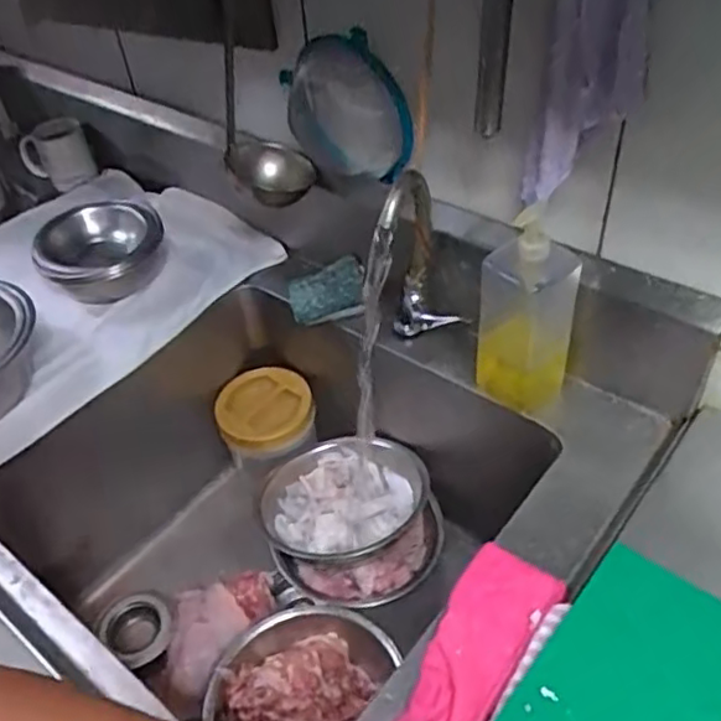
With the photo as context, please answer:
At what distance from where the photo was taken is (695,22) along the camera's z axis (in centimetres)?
59.4

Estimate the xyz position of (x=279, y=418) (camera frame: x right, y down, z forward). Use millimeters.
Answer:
(-119, 84, 1060)

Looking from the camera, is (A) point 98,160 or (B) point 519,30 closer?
(B) point 519,30

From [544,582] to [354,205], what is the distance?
0.55 meters

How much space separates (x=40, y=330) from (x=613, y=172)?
74.2 centimetres

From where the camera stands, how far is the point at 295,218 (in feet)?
3.29

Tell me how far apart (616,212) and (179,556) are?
2.437 ft

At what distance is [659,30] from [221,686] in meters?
0.81

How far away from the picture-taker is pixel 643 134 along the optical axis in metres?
0.67

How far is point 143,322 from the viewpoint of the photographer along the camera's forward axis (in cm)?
100.6

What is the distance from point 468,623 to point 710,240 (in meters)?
0.44

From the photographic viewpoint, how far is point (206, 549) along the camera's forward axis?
104.0 cm

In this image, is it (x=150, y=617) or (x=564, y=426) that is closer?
(x=564, y=426)

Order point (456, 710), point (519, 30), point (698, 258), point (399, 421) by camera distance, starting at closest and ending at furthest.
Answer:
1. point (456, 710)
2. point (519, 30)
3. point (698, 258)
4. point (399, 421)

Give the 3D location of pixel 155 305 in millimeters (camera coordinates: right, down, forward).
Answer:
(-289, -78, 1025)

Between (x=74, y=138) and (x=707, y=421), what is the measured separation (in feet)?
3.41

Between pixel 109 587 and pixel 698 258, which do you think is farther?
pixel 109 587

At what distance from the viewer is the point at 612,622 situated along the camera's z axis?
0.60 meters

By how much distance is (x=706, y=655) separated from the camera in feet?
1.89

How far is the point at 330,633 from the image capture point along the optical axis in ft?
3.02

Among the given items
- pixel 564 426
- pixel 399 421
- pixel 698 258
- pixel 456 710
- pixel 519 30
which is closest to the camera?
pixel 456 710

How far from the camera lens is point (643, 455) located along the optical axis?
2.488ft

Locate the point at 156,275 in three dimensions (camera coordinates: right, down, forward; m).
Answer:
(-0.286, -0.119, 1.019)
